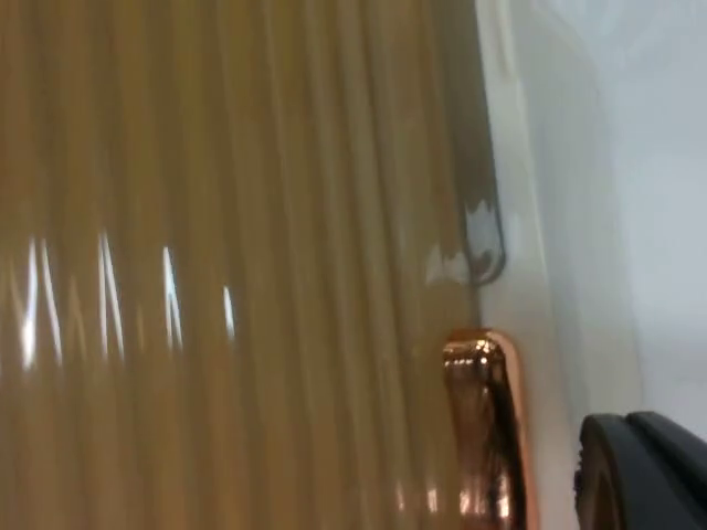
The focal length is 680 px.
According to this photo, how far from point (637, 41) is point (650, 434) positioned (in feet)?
0.640

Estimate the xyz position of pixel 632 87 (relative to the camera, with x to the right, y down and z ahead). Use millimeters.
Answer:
(103, -71, 256)

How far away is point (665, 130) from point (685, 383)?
0.302 ft

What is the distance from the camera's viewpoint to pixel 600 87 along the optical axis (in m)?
0.262

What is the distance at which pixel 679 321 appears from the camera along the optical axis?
24.7 centimetres

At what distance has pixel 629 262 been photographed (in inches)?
10.09

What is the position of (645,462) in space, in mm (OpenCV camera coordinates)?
(41, 26, 96)

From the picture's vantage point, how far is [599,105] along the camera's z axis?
0.262 metres

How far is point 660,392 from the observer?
25.0 cm

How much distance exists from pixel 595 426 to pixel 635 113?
17.9 centimetres

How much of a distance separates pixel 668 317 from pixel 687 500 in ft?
0.584

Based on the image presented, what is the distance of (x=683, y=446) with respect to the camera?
3.98 inches

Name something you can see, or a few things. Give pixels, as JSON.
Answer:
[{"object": "shiny copper handle", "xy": [483, 424]}]

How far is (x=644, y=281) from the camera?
0.253 m

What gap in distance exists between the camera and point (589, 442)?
0.114 metres
